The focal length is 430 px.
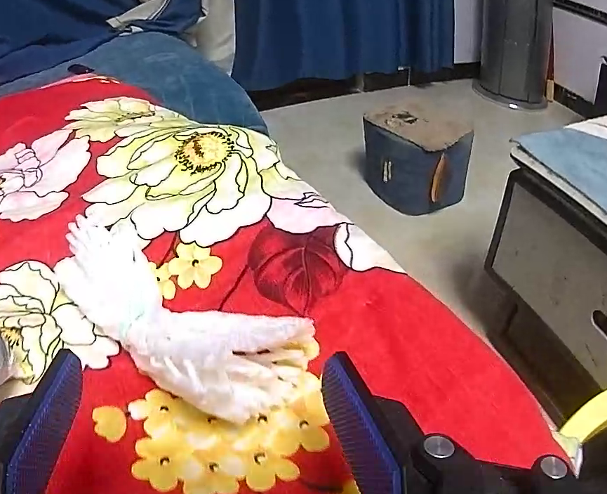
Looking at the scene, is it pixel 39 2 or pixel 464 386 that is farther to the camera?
pixel 39 2

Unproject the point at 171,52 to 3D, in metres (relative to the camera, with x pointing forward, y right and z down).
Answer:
(0.978, -0.314, -0.498)

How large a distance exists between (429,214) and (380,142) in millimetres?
251

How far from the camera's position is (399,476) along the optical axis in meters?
0.07

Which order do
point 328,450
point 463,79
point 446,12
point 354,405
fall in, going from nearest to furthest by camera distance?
1. point 354,405
2. point 328,450
3. point 446,12
4. point 463,79

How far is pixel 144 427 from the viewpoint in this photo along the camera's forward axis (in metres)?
0.15

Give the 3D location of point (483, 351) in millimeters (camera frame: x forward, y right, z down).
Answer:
(169, 79, 43)

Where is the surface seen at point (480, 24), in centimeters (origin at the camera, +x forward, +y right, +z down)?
(199.5, 103.3, -117.4)

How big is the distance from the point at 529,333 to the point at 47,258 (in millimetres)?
847

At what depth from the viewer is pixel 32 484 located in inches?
2.59

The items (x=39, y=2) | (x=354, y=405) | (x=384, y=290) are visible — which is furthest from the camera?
(x=39, y=2)

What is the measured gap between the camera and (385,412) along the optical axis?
92mm

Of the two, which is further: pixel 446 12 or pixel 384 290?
pixel 446 12

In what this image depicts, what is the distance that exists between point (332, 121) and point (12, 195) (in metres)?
1.59

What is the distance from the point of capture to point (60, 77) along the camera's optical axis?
3.212 ft

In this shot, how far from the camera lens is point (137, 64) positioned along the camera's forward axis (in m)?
0.91

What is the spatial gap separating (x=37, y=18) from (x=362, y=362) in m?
1.64

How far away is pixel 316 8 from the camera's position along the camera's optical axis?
5.316ft

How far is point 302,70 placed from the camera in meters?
1.78

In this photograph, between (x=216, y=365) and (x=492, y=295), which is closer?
(x=216, y=365)

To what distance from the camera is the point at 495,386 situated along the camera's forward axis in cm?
15.5

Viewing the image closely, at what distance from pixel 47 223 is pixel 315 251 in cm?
17.4

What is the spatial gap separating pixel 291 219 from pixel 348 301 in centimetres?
6.0
